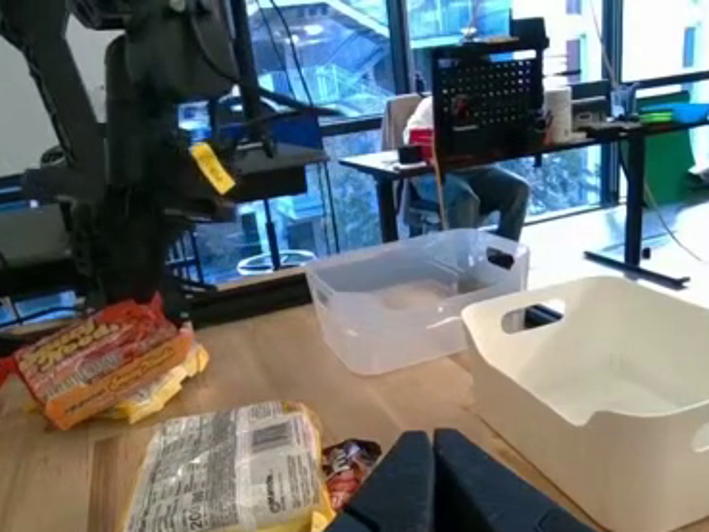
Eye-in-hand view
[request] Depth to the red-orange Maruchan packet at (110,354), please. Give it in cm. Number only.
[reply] 52.2
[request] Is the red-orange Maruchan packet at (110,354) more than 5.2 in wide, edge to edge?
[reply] No.
